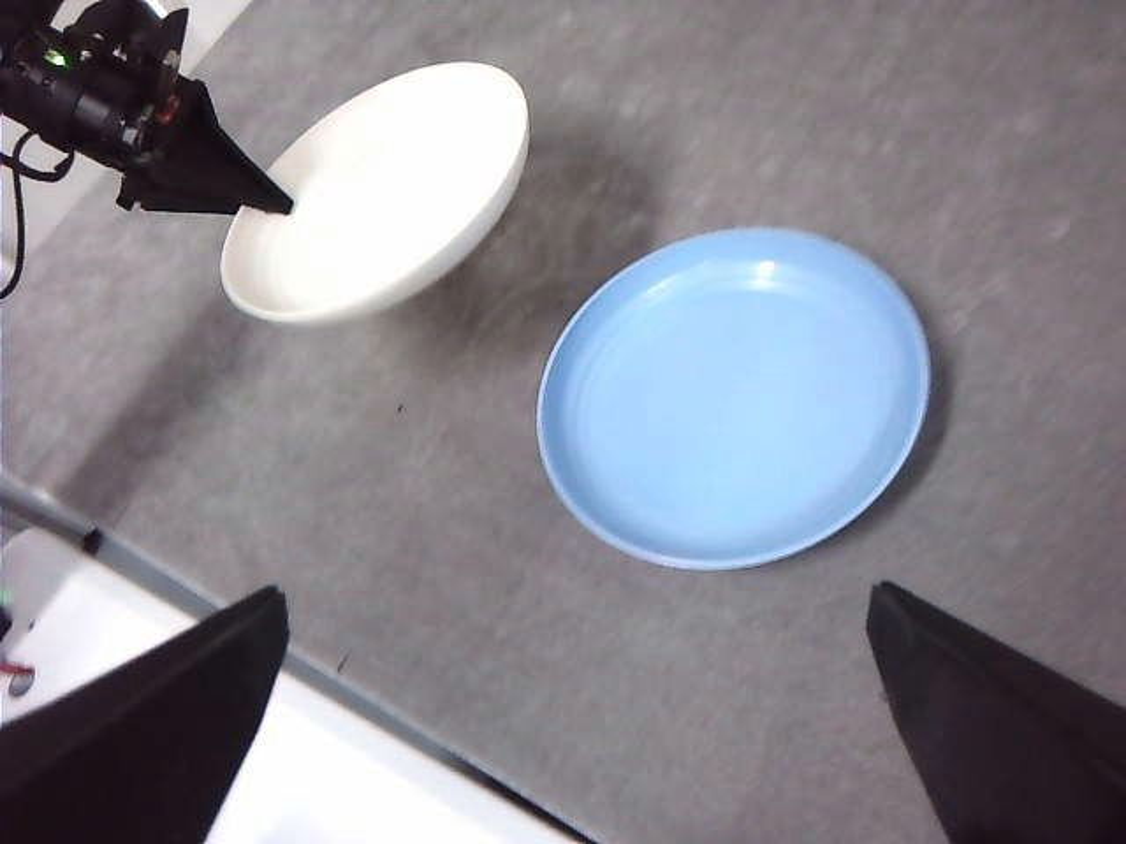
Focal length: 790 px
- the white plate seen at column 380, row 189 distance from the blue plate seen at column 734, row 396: 245 mm.
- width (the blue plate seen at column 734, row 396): 198 mm.
